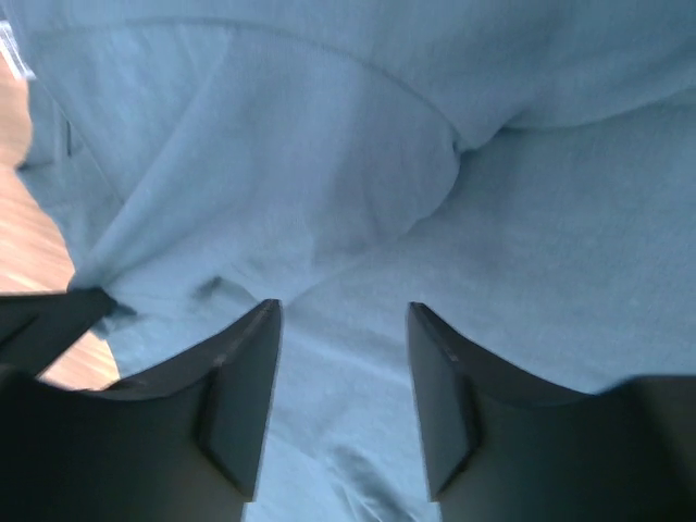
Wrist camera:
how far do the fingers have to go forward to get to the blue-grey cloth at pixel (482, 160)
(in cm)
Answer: 4.0
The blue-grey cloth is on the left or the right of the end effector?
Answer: right
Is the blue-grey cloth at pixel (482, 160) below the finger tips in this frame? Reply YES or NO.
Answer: NO
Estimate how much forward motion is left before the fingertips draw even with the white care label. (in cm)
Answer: 14.3
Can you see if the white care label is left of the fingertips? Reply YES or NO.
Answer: YES
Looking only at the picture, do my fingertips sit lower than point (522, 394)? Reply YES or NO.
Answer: NO
